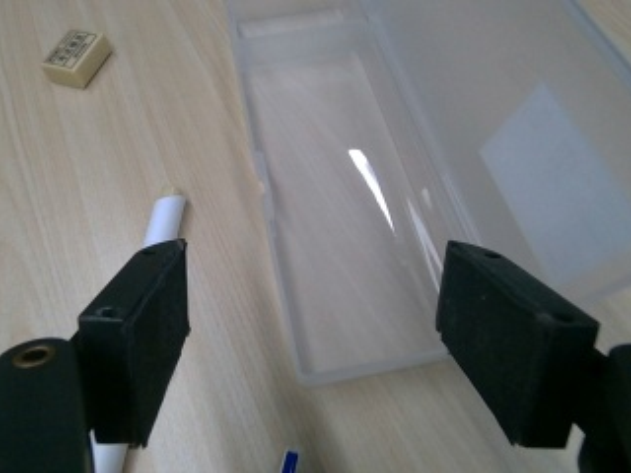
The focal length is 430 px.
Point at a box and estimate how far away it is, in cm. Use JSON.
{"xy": [454, 123], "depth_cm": 17.1}
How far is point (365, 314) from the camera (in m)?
0.167
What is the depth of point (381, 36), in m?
0.234
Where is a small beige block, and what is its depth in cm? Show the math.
Location: (79, 54)
Endpoints: (58, 83), (94, 34)
Span in the image = √((94 − 58)² + (83 − 34)²) = 61 px
Real span ≈ 3.4 cm
Depth = focal length × real span / span in the image = 430 × 3.4 / 61 = 24.0 cm
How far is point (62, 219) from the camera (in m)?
0.195
